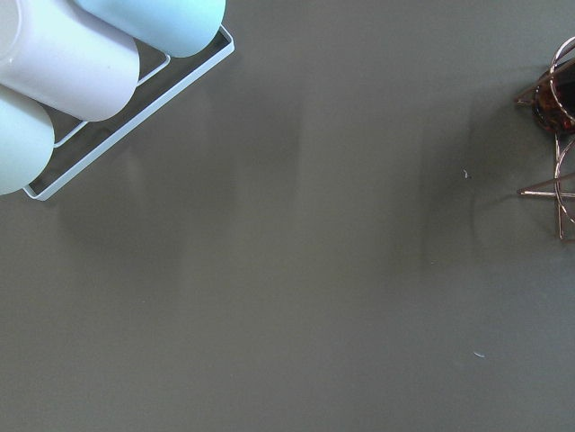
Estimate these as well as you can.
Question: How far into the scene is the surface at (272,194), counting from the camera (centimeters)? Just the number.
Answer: 38.1

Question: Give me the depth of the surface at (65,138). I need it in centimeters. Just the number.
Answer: 36.8

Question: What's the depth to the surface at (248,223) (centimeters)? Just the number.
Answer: 37.7

